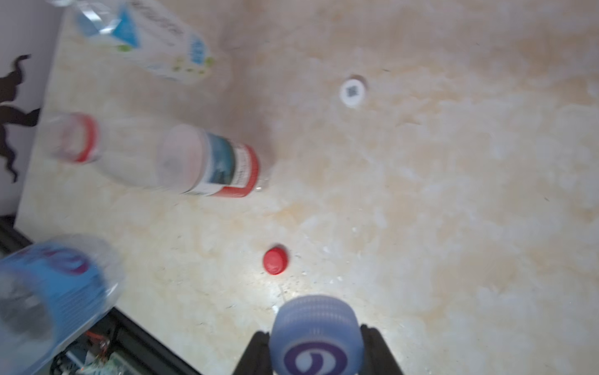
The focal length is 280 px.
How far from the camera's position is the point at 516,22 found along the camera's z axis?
273 millimetres

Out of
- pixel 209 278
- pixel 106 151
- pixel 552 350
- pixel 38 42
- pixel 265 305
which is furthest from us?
pixel 38 42

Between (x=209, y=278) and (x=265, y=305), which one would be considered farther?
(x=209, y=278)

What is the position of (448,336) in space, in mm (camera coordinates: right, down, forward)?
(158, 147, 289)

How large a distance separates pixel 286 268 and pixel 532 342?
10.54 inches

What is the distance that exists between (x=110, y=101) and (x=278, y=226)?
384 mm

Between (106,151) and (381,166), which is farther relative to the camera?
(381,166)

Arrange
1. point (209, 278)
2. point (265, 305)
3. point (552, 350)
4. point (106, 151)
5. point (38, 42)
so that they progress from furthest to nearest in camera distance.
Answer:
1. point (38, 42)
2. point (209, 278)
3. point (265, 305)
4. point (552, 350)
5. point (106, 151)

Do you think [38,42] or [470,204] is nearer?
[470,204]

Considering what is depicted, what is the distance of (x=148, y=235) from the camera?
0.463 m

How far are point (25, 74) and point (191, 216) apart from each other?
50.7 centimetres

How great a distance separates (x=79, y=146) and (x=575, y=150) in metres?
0.410

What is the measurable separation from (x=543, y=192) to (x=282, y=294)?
0.307 meters

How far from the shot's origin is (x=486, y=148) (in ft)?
0.918

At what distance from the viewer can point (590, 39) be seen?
249 millimetres

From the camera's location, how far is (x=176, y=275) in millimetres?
437

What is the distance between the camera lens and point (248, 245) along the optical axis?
389 mm

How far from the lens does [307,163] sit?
0.358m

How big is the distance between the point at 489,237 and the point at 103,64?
650 mm

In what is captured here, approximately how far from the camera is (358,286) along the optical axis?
328 mm

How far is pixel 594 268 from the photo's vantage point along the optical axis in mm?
244

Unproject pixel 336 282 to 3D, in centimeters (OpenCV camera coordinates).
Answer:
(4.5, 10.7, 33.9)

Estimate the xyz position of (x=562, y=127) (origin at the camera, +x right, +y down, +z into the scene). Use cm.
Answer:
(25.4, -5.3, 25.5)
